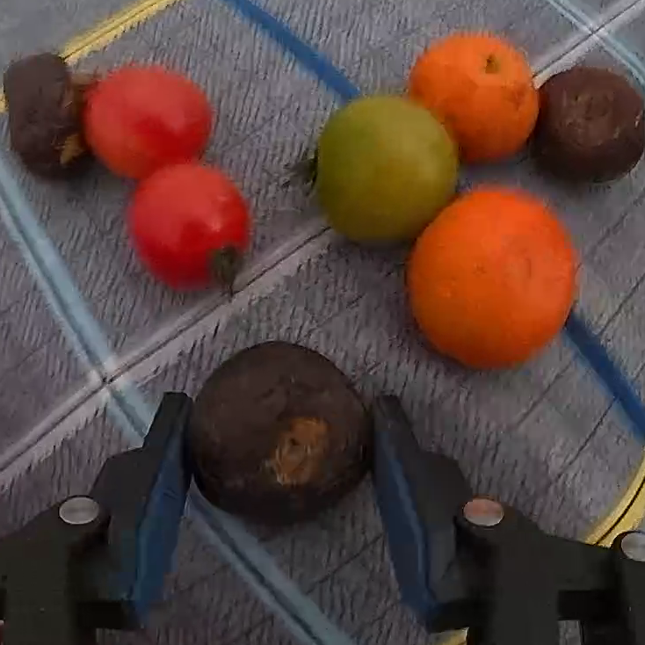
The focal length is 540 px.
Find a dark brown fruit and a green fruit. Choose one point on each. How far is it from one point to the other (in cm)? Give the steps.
Dark brown fruit: pixel (278, 431), depth ≈ 10.2 cm
Green fruit: pixel (386, 157), depth ≈ 11.6 cm
Gap across the image ≈ 6.1 cm
Depth gap = 11.6 - 10.2 = 1.4 cm
Straight-line distance = √(gap across the image² + depth gap²) = √(6.1² + 1.4²) = 6.3 cm
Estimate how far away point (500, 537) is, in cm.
6.9
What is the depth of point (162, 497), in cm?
8.7
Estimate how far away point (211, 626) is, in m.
0.11
